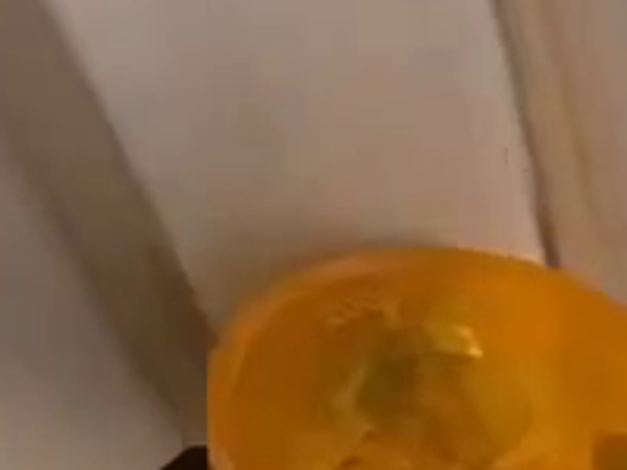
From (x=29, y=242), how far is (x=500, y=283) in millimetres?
46

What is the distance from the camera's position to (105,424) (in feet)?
0.379

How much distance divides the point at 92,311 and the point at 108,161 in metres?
0.018

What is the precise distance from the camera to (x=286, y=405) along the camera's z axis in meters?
0.086

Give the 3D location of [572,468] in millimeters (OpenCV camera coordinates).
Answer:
(21, 19, 82)

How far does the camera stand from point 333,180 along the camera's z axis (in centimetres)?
9.5

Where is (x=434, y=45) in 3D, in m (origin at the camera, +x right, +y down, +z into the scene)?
(0.010, -0.016, 0.087)

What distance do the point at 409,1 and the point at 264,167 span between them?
0.067 feet

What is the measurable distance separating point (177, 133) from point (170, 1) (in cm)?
1.2

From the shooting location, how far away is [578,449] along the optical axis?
0.083 meters

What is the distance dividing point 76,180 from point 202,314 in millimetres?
19

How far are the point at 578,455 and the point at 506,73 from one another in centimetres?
3.3

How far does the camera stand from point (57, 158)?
96mm

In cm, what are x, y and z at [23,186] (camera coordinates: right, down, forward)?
(-2.8, -0.5, 9.8)

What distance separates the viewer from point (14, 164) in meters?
0.097

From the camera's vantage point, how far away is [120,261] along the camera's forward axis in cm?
10.2

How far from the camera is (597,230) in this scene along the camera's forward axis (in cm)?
9.6

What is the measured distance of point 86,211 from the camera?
99 mm
